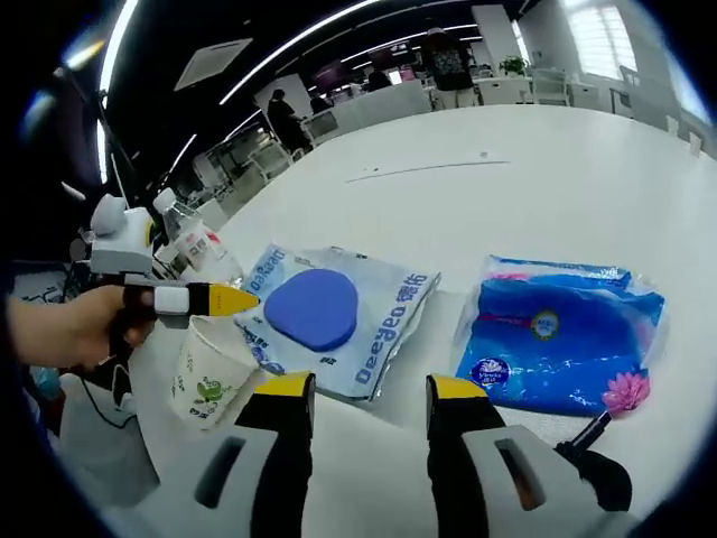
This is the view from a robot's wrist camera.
distance from pixel 354,405 to pixel 186,316 (metres) = 0.16
closest to lens, the cup at 207,376 or pixel 402,194 = cup at 207,376
estimated depth of pixel 497,263 (metres) = 0.17
